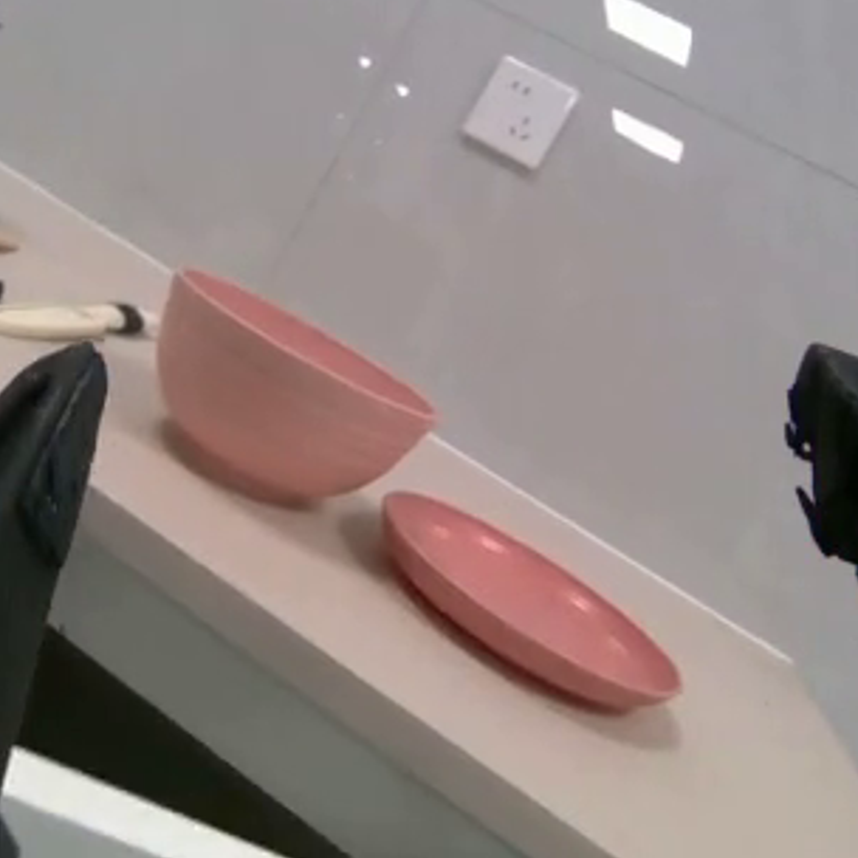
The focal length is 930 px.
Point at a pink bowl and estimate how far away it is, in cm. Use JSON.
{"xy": [300, 421], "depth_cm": 38.1}
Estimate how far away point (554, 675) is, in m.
0.370
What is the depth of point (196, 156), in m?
1.000
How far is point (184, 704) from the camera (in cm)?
32.0
